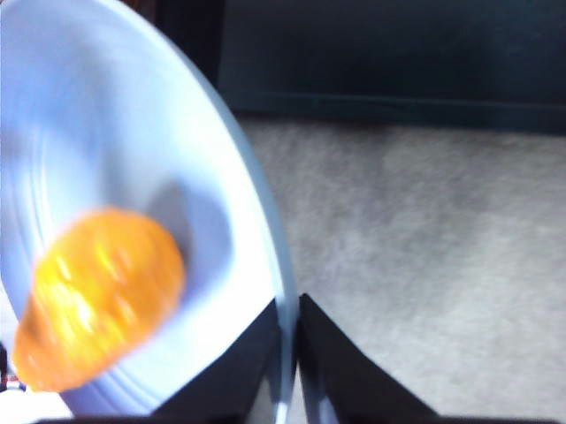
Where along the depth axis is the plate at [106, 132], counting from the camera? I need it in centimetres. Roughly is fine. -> Somewhere near 15 cm.
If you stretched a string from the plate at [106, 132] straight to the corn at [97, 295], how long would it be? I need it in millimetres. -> Roughly 60 mm in a straight line.
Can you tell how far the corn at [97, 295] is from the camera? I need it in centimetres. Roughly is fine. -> That's 14 cm.
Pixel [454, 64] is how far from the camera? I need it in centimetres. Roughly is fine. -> Depth: 17 cm.
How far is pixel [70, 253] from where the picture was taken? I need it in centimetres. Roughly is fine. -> That's 14 cm.
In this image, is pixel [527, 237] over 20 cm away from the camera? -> No
